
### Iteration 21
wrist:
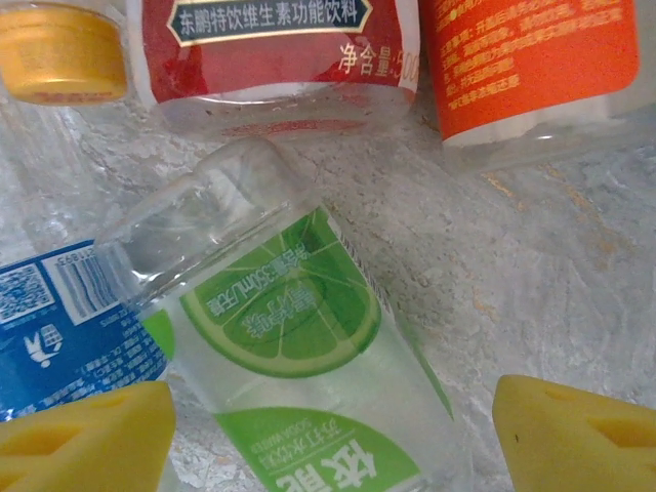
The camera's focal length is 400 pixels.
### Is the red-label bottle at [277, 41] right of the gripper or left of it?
Measured against the claw, the red-label bottle at [277, 41] lies left.


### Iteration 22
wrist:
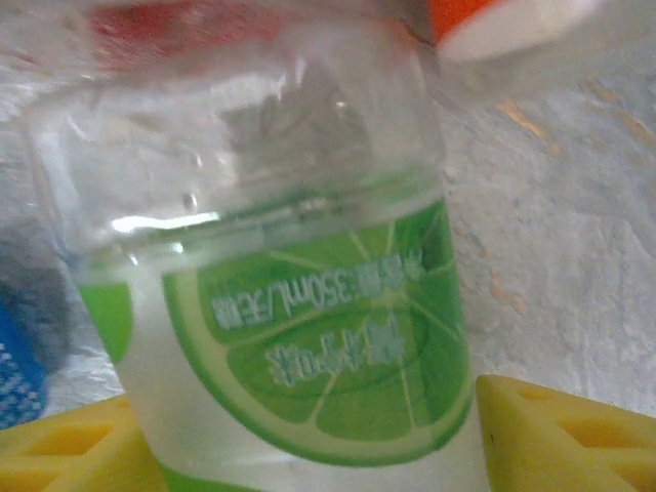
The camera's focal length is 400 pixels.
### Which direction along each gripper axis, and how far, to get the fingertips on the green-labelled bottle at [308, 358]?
Seen from the gripper's frame, the fingertips reach the green-labelled bottle at [308, 358] by moving 4 millimeters left, 34 millimeters up and 26 millimeters back.


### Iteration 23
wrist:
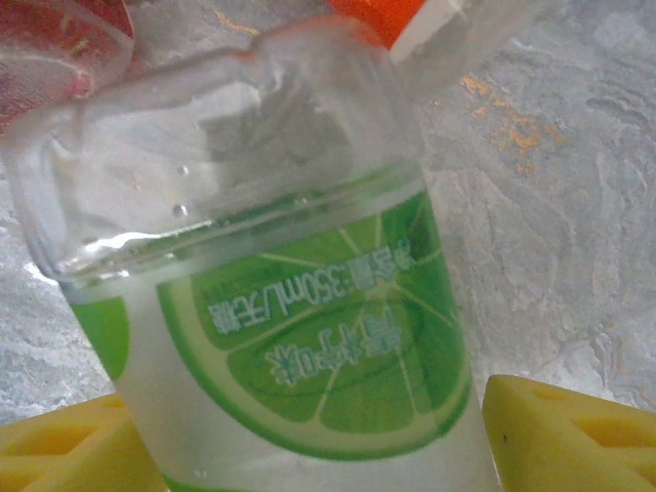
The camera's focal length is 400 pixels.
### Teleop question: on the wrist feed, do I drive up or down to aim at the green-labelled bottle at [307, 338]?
In the wrist camera image, pointing straight at the green-labelled bottle at [307, 338] requires the gripper to move up.


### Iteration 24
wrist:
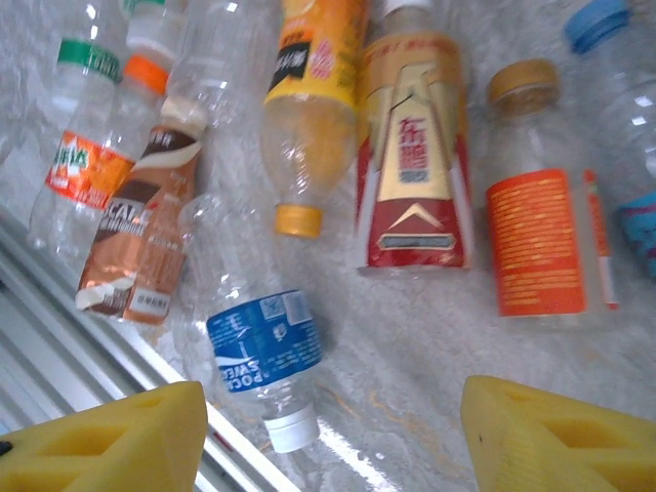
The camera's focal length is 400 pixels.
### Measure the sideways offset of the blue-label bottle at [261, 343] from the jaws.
The lateral shift required before the jaws line up with the blue-label bottle at [261, 343] is 38 millimeters left.


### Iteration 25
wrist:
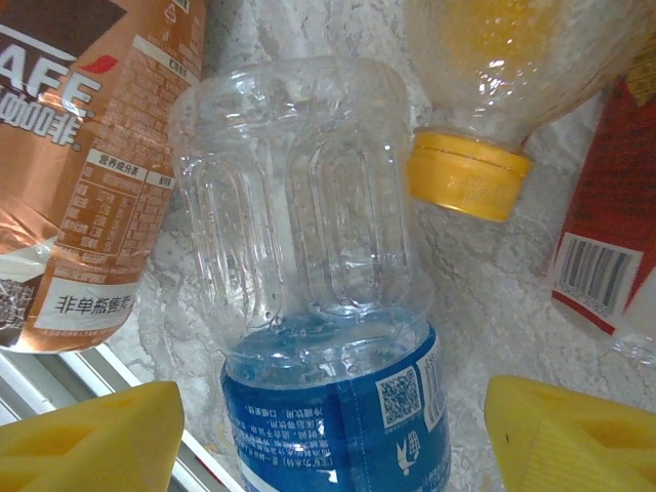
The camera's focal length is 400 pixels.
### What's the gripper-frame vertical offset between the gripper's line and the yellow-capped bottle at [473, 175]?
The up/down offset of the yellow-capped bottle at [473, 175] from the tool axis, in the tool frame, is 46 millimeters up.

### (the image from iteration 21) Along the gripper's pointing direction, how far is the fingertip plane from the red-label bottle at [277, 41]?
The remaining forward travel before the fingers are even with the red-label bottle at [277, 41] is 14 millimeters.

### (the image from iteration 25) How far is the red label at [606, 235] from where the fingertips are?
Measured at the fingertips, my distance to the red label at [606, 235] is 82 millimeters.

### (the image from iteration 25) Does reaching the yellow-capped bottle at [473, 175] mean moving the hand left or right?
The yellow-capped bottle at [473, 175] is positioned to the gripper's right.

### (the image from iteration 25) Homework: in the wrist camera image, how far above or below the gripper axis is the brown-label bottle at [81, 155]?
The up/down move of the end effector in its own frame that lines it up with the brown-label bottle at [81, 155] is 51 millimeters up.

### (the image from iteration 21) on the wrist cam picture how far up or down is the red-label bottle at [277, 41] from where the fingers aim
In the wrist camera image, the vertical offset of the red-label bottle at [277, 41] from the gripper's pointing line is 75 millimeters up.

